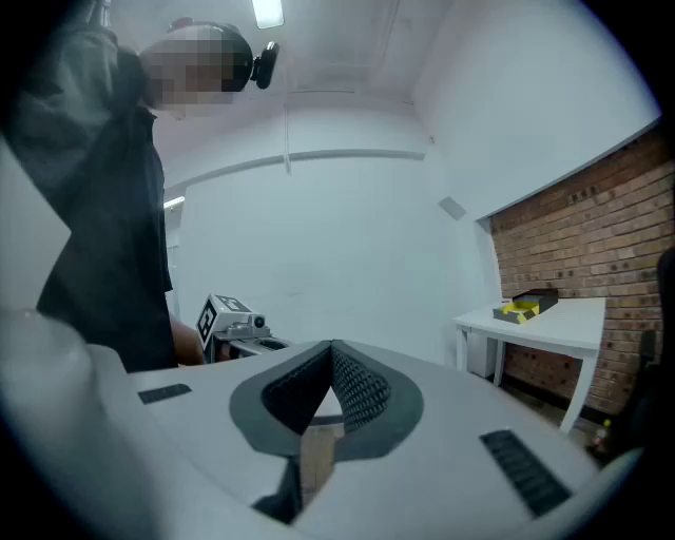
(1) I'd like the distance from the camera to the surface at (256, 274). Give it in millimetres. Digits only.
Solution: 1060
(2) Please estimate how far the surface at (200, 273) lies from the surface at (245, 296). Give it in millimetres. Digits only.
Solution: 445
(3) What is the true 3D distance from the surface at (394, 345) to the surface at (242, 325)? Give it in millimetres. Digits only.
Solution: 1122
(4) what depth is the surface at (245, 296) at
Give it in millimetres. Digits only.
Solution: 1037
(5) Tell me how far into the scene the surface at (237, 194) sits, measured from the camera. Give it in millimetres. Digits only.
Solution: 1124
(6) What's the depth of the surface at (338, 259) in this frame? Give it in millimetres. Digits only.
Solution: 1101
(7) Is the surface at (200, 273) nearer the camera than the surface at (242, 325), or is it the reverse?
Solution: surface at (242, 325)
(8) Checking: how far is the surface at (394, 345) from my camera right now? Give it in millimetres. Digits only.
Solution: 1049
